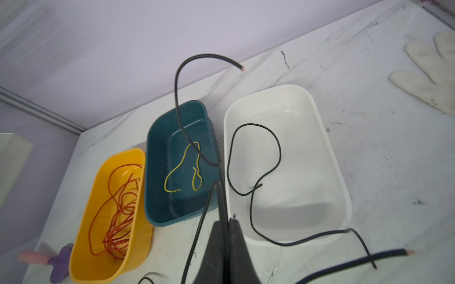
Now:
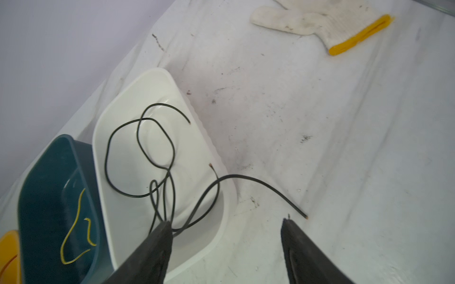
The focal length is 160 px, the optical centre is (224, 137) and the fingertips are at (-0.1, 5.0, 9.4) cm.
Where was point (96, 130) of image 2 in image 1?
[227, 113]
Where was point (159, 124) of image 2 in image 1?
[269, 130]
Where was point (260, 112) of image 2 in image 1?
[374, 159]
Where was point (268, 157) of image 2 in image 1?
[371, 199]
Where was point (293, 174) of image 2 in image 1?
[395, 226]
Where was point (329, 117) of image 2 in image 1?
[452, 197]
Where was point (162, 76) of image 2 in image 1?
[302, 95]
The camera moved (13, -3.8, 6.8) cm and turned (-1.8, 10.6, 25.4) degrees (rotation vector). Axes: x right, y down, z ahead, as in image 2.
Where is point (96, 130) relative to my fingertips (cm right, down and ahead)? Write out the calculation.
Same point in image 1: (227, 113)
Lens distortion: small
Corrected for the turn = (227, 113) rotated by (1.8, -10.6, -25.4) degrees = (186, 115)
Parallax in x = 186 - 96 = 90 px
Pixels from centre = 186 - 224 = -38 px
Depth = (focal length · move right - pixels from centre · move ahead) / parallax = (160 · 13 - (-38) · 6.8) / 90 = (2080 - (-258.4)) / 90 = 2338.4 / 90 = 26.0 cm
Right of the camera = (x - centre x) · depth / focal length = (96 - 224) · 26.0 / 160 = -20.8 cm
Down from the camera = (y - centre y) · depth / focal length = (130 - 137) · 26.0 / 160 = -1.1 cm
From the fingertips = (right, down, depth) - fingertips = (-20.8, -1.1, 26.0) - (-0.1, 5.0, 9.4) = (-20.7, -6.1, 16.6) cm
Between the fingers? no
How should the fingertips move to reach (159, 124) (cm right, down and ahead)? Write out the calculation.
Same point in image 1: (269, 130)
Lens distortion: small
Corrected for the turn = (269, 130) rotated by (1.8, -10.6, -25.4) degrees = (231, 114)
Parallax in x = 231 - 159 = 72 px
Pixels from centre = 231 - 224 = 7 px
Depth = (focal length · move right - pixels from centre · move ahead) / parallax = (160 · 13 - 7 · 6.8) / 72 = (2080 - 47.6) / 72 = 2032.4 / 72 = 28.2 cm
Right of the camera ≈ -11.6 cm
Down from the camera ≈ -2.1 cm
From the fingertips = (right, down, depth) - fingertips = (-11.6, -2.1, 28.2) - (-0.1, 5.0, 9.4) = (-11.5, -7.1, 18.8) cm
Between the fingers? no
